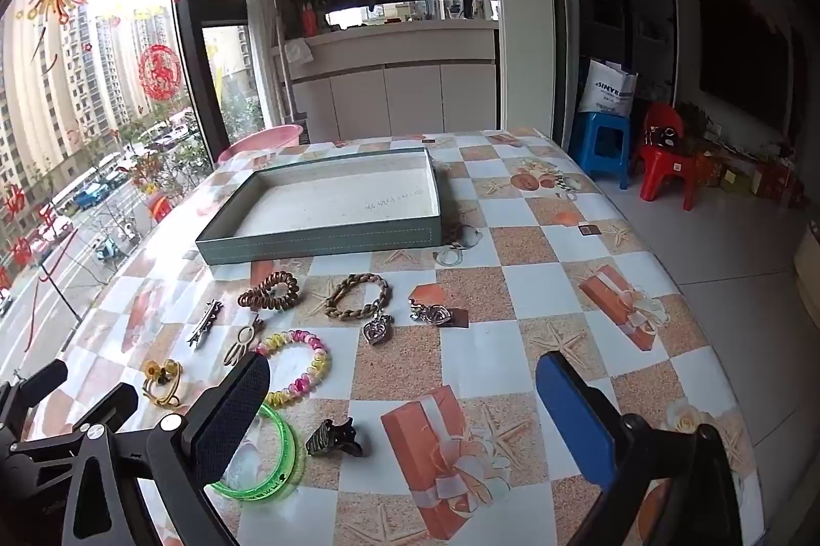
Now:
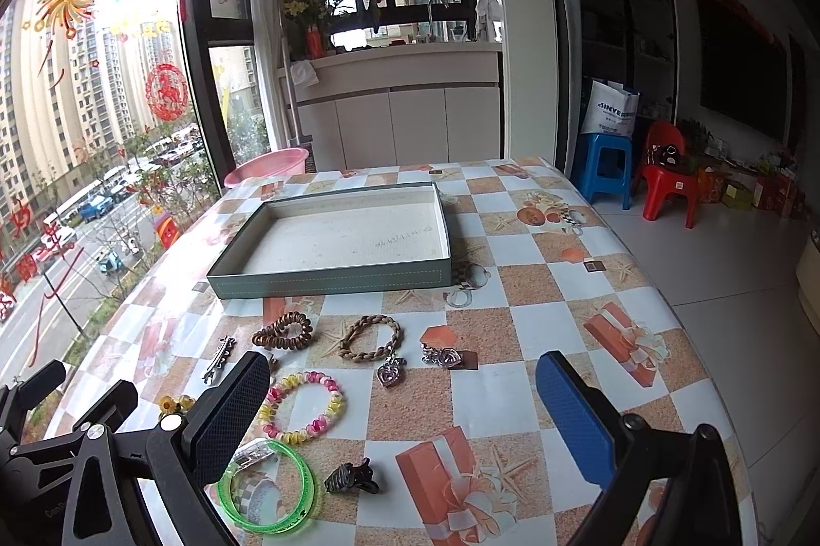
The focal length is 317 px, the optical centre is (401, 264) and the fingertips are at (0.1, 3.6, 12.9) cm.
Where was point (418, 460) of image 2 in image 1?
[404, 421]
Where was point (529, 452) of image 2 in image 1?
[523, 413]
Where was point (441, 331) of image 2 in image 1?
[430, 289]
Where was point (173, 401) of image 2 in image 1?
[158, 365]
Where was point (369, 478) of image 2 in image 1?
[351, 438]
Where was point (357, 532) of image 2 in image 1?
[339, 499]
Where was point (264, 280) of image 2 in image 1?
[252, 243]
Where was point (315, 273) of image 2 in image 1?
[302, 233]
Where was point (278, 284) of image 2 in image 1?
[266, 246]
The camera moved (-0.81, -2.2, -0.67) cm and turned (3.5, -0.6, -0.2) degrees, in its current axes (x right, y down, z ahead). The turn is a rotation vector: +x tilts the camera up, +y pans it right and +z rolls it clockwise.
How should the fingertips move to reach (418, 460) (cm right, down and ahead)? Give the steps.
In image 1: (404, 421)
Lens distortion: too large to triangulate
Depth ≈ 18.8 cm
Right of the camera ≈ 1.2 cm
Down from the camera ≈ 13.5 cm
Offset = (right, down, depth) − fingertips = (1.2, 13.5, 18.8) − (0.1, 3.6, 12.9) = (1.1, 9.9, 5.9) cm
Between the fingers? no
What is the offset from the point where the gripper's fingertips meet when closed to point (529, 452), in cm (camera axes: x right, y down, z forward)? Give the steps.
In image 1: (523, 413)
Lens distortion: too large to triangulate
Depth ≈ 18.0 cm
Right of the camera ≈ 8.9 cm
Down from the camera ≈ 13.1 cm
Offset = (right, down, depth) − fingertips = (8.9, 13.1, 18.0) − (0.1, 3.6, 12.9) = (8.8, 9.5, 5.1) cm
Between the fingers? no
